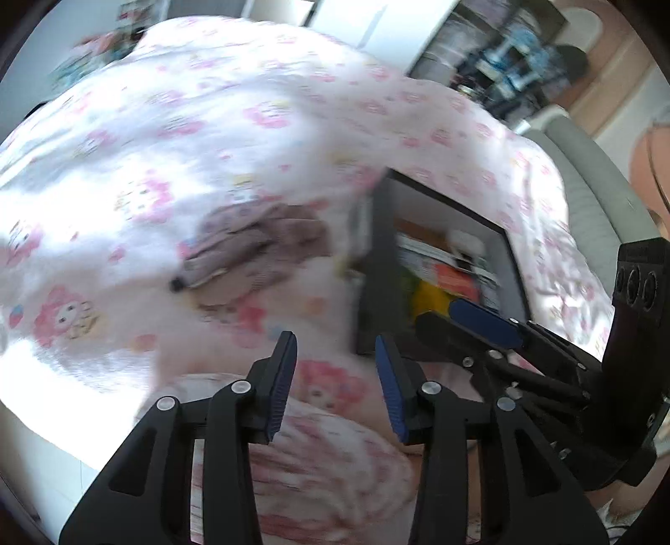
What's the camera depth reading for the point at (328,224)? Depth: 36 centimeters.
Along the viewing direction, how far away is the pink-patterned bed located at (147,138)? Roughly 29 centimeters from the viewpoint.
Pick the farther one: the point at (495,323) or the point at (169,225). The point at (169,225) is the more distant one.
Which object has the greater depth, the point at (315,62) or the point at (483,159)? The point at (483,159) is deeper.
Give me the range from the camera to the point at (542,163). Looks like 71 centimeters.
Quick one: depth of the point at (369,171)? 46 centimeters from the camera.
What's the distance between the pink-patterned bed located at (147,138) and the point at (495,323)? My estimate is 49 centimeters.
